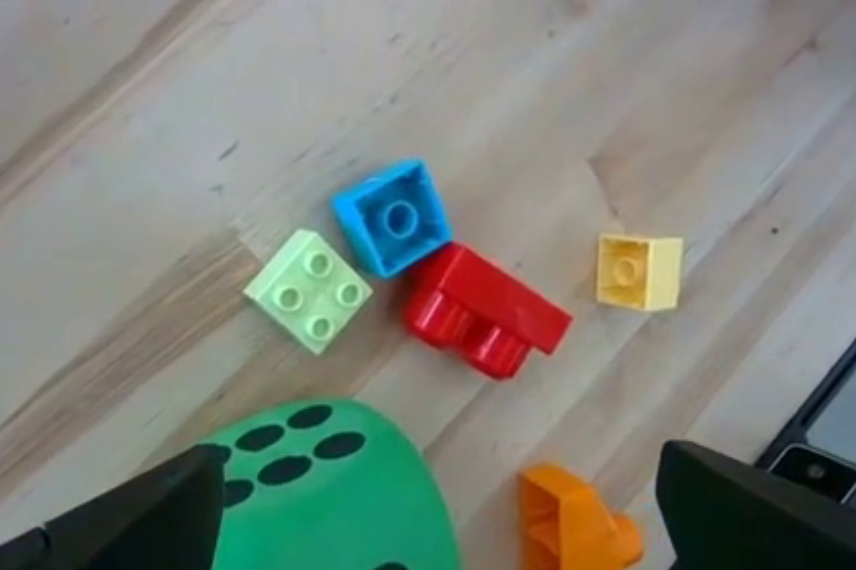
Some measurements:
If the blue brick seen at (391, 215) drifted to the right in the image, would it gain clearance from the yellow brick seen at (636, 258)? no
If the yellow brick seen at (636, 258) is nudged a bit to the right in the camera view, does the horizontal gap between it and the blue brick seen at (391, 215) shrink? no
